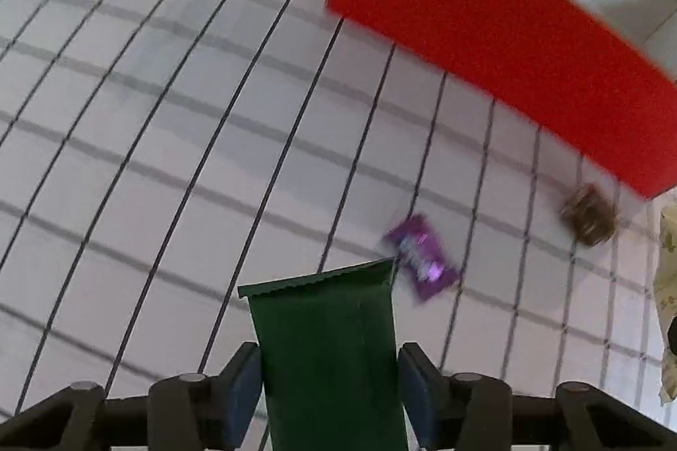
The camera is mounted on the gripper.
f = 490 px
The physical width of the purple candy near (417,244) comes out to 2.3 cm.
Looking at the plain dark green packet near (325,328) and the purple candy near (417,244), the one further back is the purple candy.
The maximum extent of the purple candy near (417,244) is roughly 4.2 cm.
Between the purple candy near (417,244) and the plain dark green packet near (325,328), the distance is 12.3 cm.
